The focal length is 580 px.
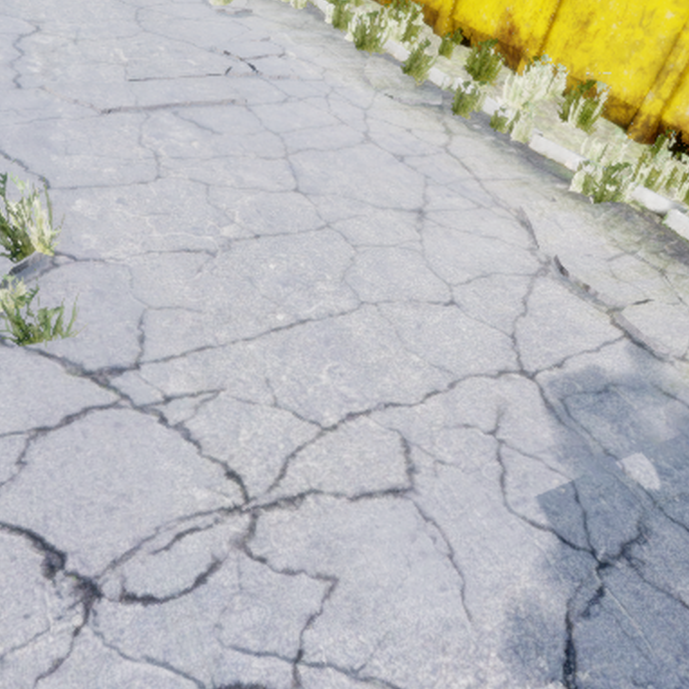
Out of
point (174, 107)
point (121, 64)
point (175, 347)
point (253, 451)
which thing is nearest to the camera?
point (253, 451)

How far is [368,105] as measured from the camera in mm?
5712

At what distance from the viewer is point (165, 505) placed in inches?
85.9

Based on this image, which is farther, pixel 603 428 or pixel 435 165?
pixel 435 165

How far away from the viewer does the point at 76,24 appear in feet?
19.1

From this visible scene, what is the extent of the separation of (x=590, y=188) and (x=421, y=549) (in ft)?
13.0

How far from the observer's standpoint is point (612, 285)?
3.94 metres

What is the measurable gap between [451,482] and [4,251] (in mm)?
2504

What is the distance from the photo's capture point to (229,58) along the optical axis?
5961 mm

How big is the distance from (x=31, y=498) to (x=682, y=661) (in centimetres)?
236

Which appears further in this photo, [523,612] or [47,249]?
[47,249]

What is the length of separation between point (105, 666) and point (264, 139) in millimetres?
3900

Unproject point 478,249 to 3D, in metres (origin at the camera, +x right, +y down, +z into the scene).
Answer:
(0.91, -0.67, 4.04)

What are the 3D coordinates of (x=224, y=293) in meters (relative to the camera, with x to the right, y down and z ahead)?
(-0.67, -0.29, 3.12)

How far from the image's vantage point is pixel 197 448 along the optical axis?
7.84 ft

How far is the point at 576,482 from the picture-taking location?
2.74m

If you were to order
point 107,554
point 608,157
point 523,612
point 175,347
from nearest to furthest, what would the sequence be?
point 107,554 < point 523,612 < point 175,347 < point 608,157

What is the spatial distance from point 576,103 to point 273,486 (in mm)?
5945

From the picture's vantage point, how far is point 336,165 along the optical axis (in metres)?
4.56

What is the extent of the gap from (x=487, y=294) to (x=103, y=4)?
6263mm

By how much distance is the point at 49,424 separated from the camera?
7.53 ft

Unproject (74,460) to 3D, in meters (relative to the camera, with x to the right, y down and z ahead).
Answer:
(-1.05, 0.44, 2.22)

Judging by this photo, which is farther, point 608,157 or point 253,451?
point 608,157
